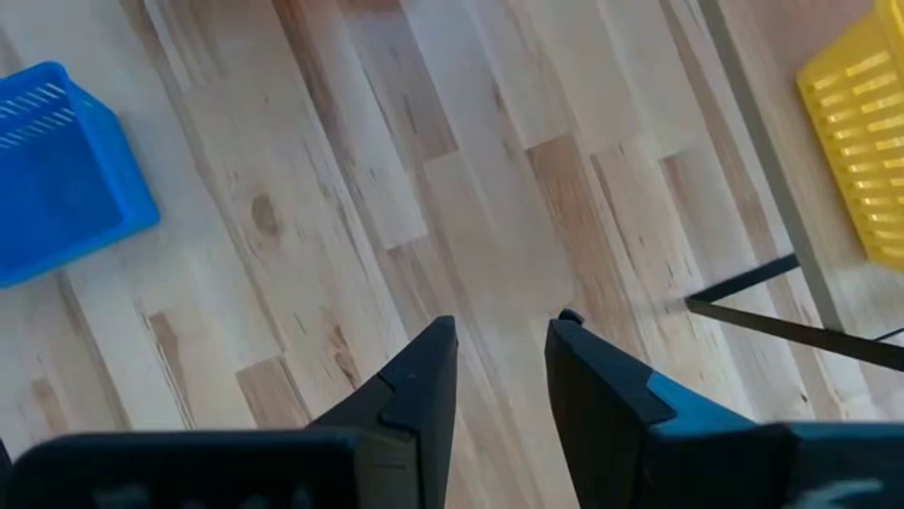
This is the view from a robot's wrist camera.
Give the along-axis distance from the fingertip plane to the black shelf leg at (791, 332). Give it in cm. ~10.7 centimetres.
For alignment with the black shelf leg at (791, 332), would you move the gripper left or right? Right.
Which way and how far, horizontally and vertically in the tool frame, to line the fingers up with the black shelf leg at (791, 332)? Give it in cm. Right: 15.7 centimetres, down: 6.2 centimetres.
